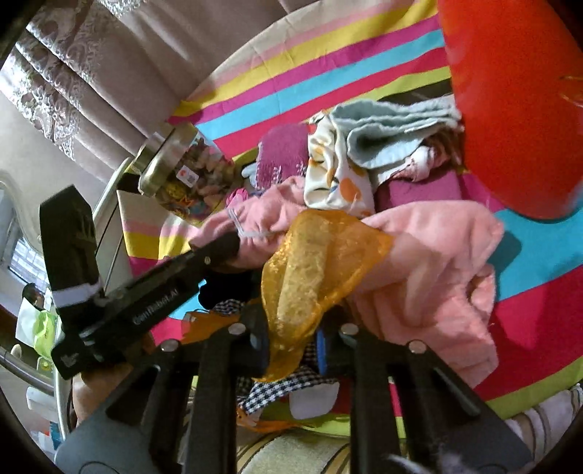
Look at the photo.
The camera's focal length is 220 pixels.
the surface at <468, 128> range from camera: 10.6 centimetres
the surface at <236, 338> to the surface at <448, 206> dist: 11.4 centimetres
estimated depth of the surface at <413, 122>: 12.7 centimetres
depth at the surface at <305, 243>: 10.3 centimetres
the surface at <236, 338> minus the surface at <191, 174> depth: -21.4 centimetres
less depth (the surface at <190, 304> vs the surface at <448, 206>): The surface at <448, 206>
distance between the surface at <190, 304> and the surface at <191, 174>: 18.8 centimetres
